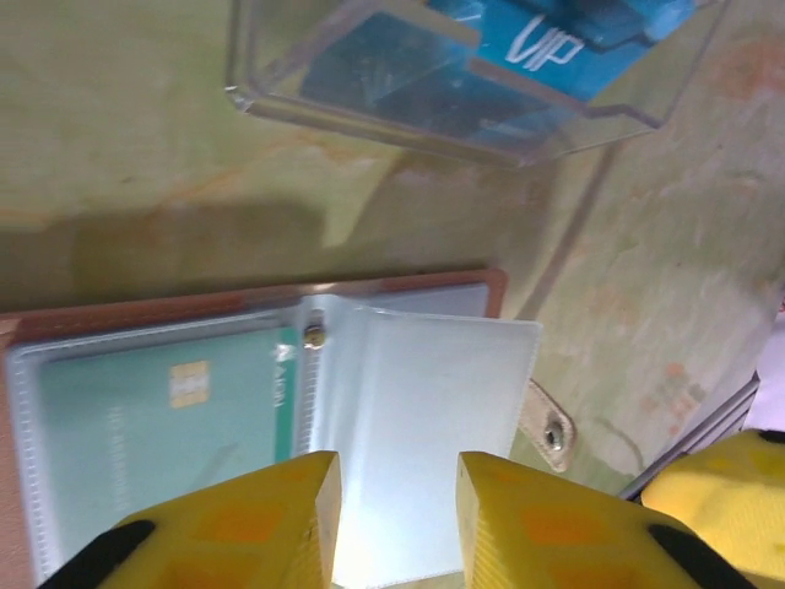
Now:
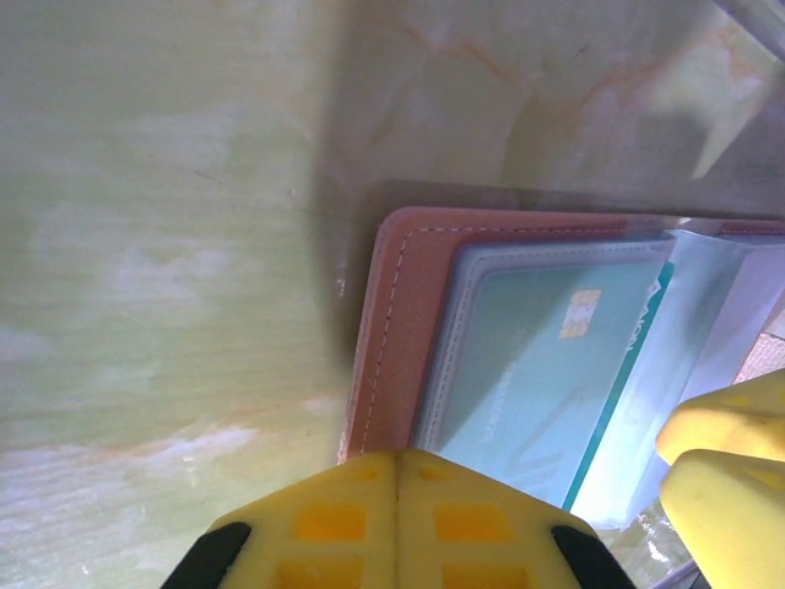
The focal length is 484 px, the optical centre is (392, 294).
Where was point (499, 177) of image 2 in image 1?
[78, 292]
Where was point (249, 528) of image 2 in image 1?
on the gripper
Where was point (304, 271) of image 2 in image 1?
out of view
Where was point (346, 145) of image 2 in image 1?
out of view
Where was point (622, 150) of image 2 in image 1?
[226, 242]
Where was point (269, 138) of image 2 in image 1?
out of view
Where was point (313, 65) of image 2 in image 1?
out of view
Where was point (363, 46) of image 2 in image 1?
out of view
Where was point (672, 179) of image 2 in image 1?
[308, 252]
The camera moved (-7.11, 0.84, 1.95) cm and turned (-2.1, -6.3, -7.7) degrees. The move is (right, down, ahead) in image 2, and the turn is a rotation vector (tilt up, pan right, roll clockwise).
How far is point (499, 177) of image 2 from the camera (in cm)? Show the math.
Same point in image 1: (78, 292)
Lens distortion: small
Corrected for the turn = (78, 292) rotated by (2.1, 6.3, 7.7) degrees = (152, 239)
Disparity in x = 152 - 499 = -347 px
Pixels from centre = 152 - 392 = -240 px
Depth = (focal length × move right - pixels from centre × move ahead) / disparity = (484 × (-7.11) - (-240) × 1.95) / (-347) = (-3441.24 - (-468)) / (-347) = -2973.24 / (-347) = 8.6 cm
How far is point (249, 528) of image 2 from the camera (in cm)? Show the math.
Same point in image 1: it moves with the camera, so can't triangulate
Depth by eye ≈ 6.3 cm
